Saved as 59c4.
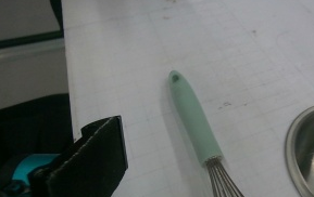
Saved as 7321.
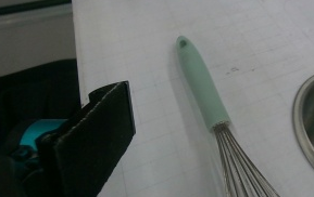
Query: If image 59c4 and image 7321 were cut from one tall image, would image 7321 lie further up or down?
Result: down
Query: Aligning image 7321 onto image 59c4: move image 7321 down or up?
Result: down
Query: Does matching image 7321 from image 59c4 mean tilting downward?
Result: yes
